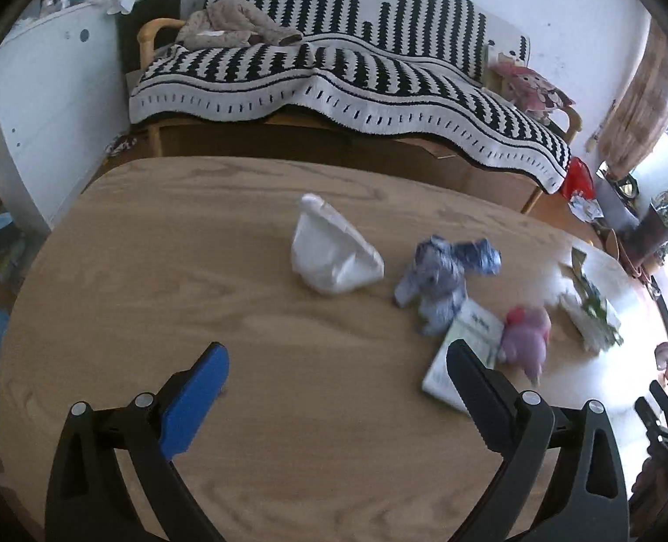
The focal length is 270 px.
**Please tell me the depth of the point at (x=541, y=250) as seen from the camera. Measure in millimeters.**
Estimated at 324 millimeters.

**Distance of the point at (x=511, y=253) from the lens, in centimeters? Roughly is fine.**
That's 30 centimeters.

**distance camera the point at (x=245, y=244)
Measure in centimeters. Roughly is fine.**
Looks like 24 centimeters.

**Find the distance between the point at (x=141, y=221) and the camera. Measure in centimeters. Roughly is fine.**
Somewhere near 24 centimeters.

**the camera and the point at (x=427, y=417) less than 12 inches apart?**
yes

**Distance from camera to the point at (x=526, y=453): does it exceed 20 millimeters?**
yes

